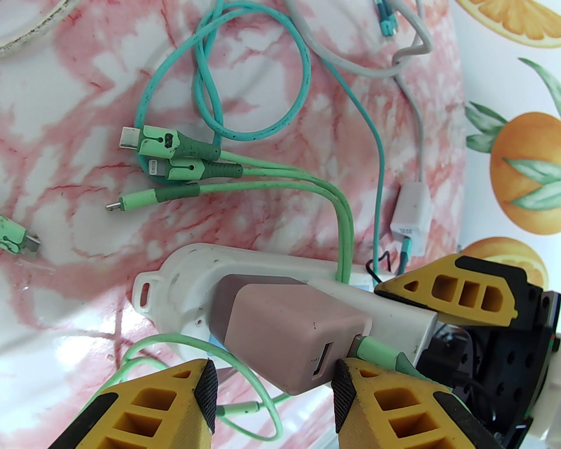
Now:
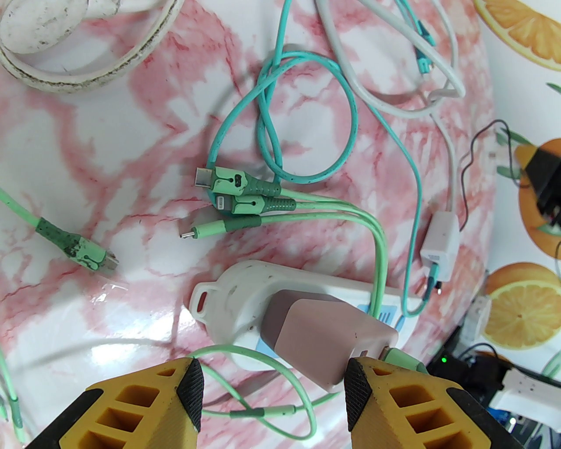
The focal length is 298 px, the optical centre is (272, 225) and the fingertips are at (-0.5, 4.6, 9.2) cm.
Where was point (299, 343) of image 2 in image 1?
[250, 336]
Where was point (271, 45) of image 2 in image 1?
out of view
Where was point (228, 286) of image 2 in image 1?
[170, 274]
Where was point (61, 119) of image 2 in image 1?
out of view
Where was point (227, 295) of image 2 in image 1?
[169, 285]
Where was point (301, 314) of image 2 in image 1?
[250, 301]
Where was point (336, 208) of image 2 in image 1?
[291, 175]
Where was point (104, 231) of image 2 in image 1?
[25, 208]
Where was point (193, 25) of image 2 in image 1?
out of view
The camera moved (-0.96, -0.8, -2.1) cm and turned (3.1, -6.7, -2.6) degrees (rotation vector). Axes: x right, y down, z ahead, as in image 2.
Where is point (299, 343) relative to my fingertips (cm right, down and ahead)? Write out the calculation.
Match in image 1: (250, 336)
Lens distortion: too large to triangulate
Depth ≈ 10.5 cm
Right of the camera ≈ 1.0 cm
Down from the camera ≈ 4.4 cm
Offset = (right, down, depth) - fingertips = (1.0, 4.4, 10.5) - (-0.5, 4.6, 9.2) = (1.5, -0.2, 1.3) cm
If I closed now, would that point be between the fingertips? maybe
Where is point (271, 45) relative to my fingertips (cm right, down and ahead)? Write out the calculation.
Match in image 1: out of view, so can't triangulate
Depth ≈ 13.0 cm
Right of the camera ≈ -0.1 cm
Down from the camera ≈ -9.2 cm
Offset = (right, down, depth) - fingertips = (-0.1, -9.2, 13.0) - (-0.5, 4.6, 9.2) = (0.4, -13.8, 3.8) cm
If I closed now, would that point be between the fingertips? no
